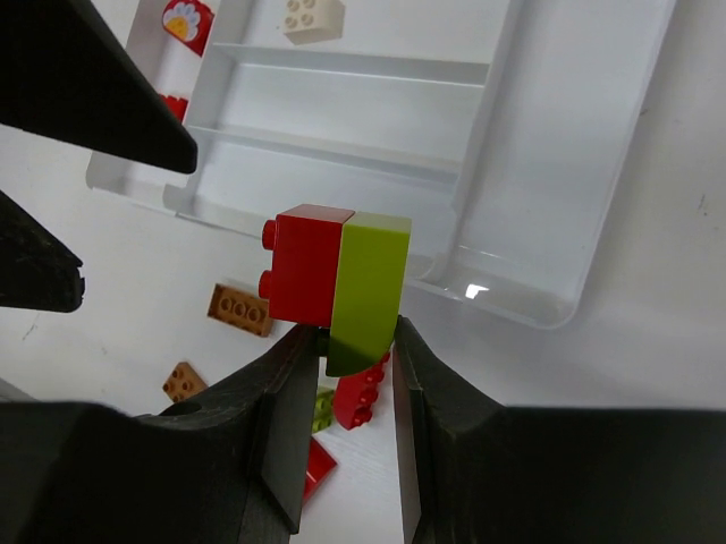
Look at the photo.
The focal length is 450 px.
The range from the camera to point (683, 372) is 0.273 m.
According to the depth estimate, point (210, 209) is 0.423 m from the camera.
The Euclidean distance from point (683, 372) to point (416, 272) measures 0.183 m.
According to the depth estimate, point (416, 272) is 0.341 m from the camera.
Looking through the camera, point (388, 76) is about 0.369 m away.
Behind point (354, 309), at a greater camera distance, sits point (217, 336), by 0.277 m.
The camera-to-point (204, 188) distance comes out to 0.428 m.
